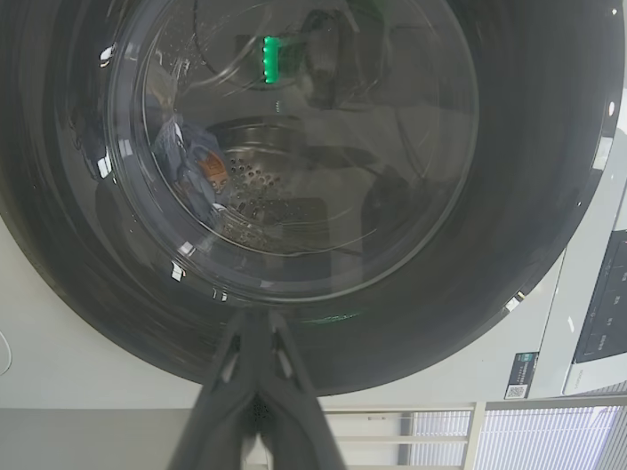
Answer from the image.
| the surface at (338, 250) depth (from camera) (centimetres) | 41.8 |
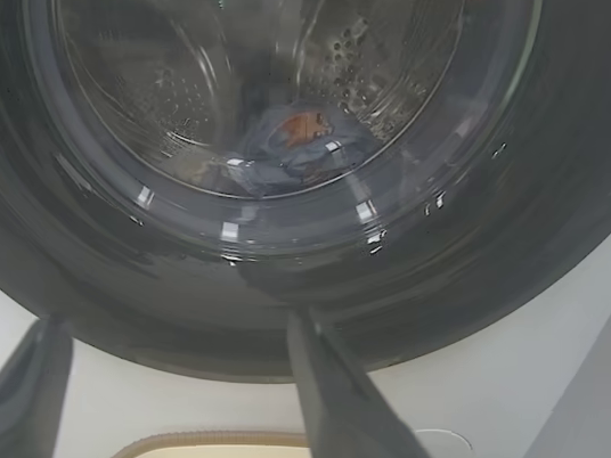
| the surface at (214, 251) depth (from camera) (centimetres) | 40.1 |
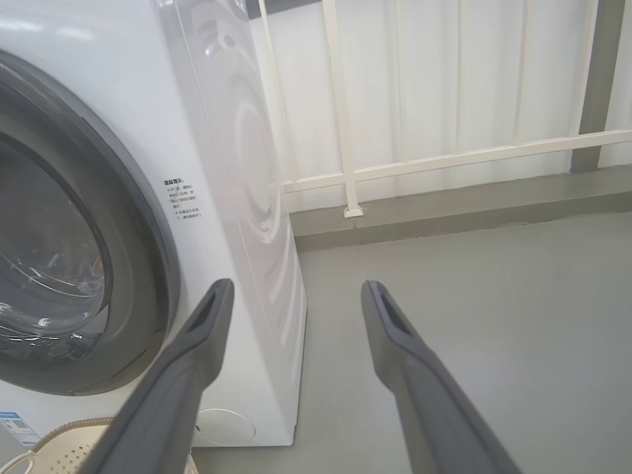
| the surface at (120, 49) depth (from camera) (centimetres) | 29.3 |
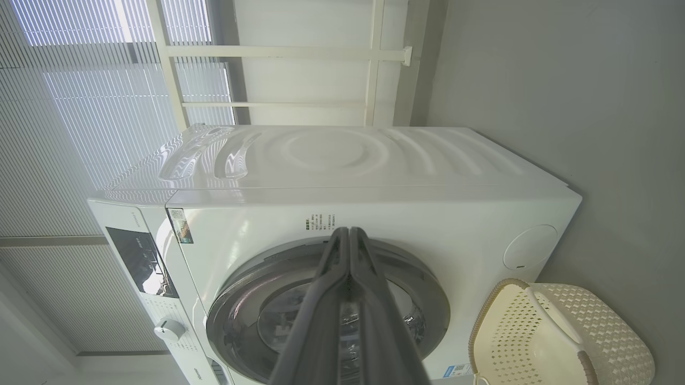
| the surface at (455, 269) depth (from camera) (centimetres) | 48.2 |
